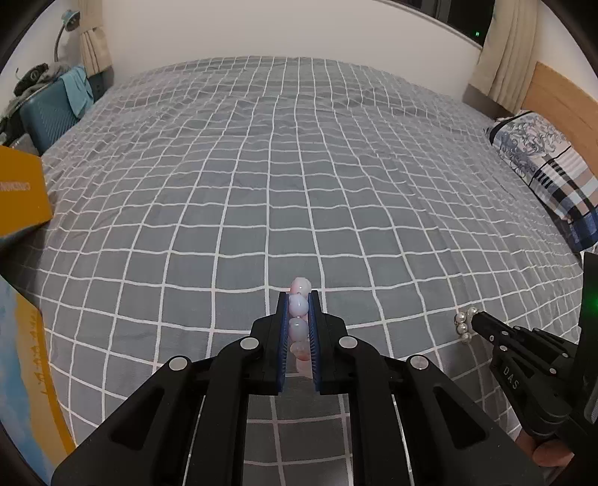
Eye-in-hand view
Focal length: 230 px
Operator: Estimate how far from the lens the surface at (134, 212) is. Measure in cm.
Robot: It's 23.4 centimetres away.
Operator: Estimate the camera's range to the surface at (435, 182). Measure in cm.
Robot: Maybe 36.1 centimetres.
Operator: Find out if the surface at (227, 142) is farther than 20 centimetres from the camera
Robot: yes
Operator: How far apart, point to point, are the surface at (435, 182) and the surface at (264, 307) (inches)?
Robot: Somewhere around 14.8 inches.
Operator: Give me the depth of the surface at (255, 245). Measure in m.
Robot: Somewhere near 0.221 metres.
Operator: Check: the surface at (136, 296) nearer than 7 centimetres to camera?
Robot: no
